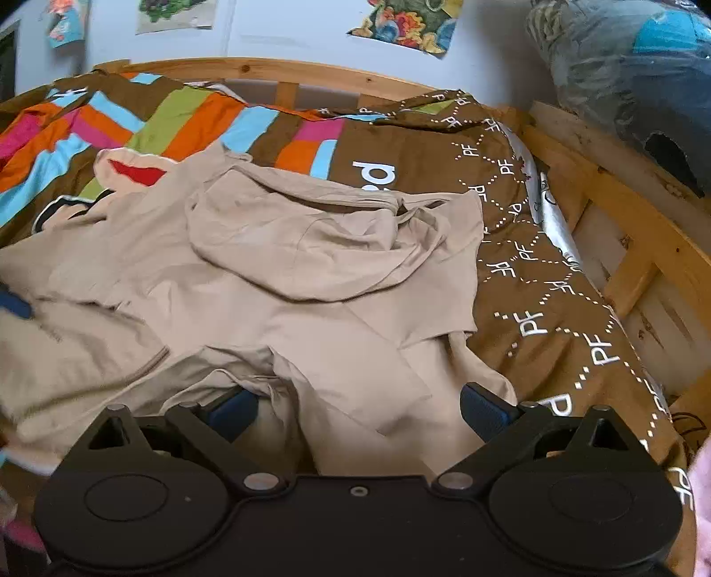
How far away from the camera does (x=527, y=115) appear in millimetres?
597

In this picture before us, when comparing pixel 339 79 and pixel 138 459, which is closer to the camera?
pixel 138 459

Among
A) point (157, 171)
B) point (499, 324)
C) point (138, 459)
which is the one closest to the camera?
point (138, 459)

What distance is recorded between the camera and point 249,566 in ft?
0.12

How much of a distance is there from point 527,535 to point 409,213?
36.2cm

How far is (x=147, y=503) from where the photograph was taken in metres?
0.04

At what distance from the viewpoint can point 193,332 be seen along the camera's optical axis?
0.24 metres

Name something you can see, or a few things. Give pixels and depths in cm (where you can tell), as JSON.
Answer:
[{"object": "striped multicolour duvet", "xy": [187, 120], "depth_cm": 52.1}, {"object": "large beige hoodie", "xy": [311, 289], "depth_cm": 29.4}, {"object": "plastic bag", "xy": [622, 67]}]

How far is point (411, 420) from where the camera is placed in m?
0.22

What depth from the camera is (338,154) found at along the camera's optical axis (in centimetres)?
52.3

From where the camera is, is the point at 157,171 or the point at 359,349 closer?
the point at 359,349

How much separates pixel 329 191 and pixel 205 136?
35.2 centimetres

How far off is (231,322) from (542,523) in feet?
0.86

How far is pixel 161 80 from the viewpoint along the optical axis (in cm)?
50.0

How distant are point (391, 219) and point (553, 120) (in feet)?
1.62

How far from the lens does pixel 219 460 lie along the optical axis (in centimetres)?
6.1

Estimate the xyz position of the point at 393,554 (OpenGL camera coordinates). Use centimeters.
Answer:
(0.5, -3.7, -3.9)

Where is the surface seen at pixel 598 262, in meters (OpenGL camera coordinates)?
(0.350, 0.063, -0.394)
